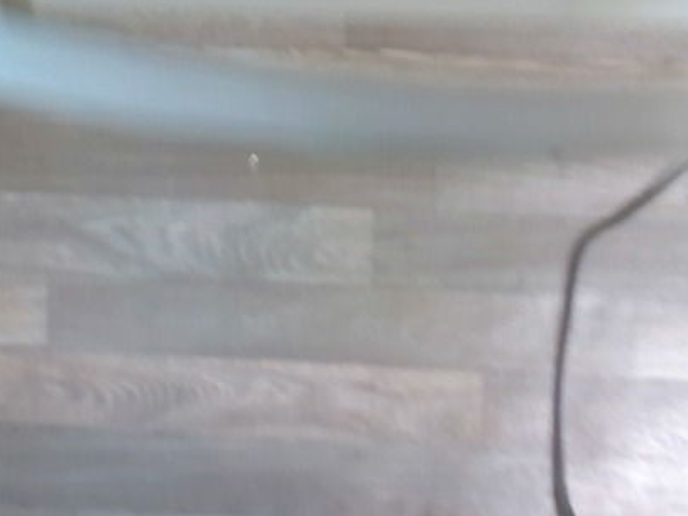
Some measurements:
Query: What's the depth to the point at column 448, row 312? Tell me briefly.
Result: Around 33.8 in.
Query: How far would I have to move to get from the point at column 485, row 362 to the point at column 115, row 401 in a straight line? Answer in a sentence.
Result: It comes to 12.3 in.
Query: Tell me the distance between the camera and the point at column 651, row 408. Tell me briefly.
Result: 33.8 in from the camera.
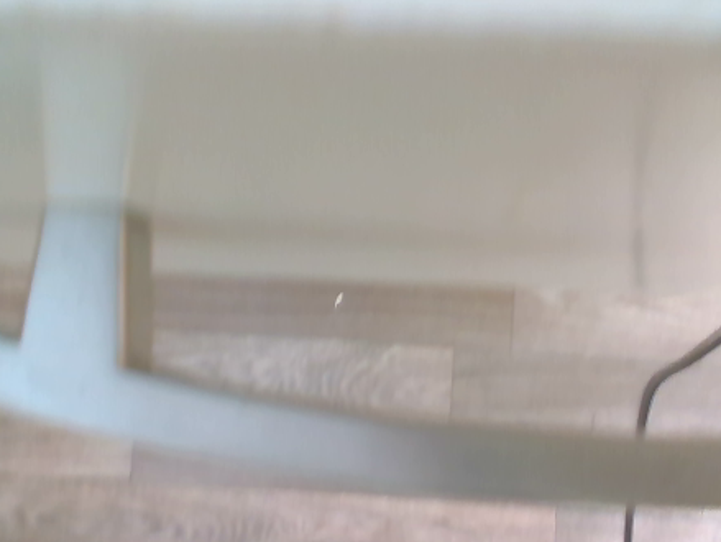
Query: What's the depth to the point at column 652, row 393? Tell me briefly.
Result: Around 33.3 in.
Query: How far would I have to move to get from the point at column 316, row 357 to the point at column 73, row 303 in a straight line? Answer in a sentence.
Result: It comes to 30.0 in.
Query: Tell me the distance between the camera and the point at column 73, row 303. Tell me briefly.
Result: 4.3 in from the camera.
